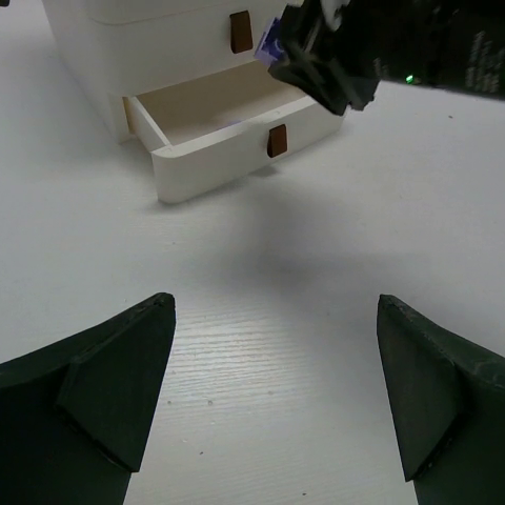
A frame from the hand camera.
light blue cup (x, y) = can't see any light blue cup
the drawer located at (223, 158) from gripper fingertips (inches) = 12.0
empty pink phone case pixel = empty pink phone case not visible
